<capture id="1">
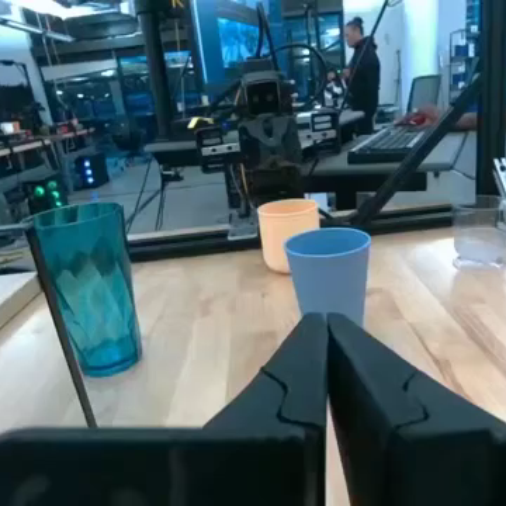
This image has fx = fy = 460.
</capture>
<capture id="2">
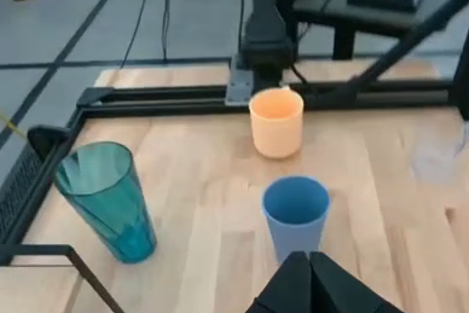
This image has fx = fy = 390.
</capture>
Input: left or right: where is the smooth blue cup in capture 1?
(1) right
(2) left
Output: (1) right
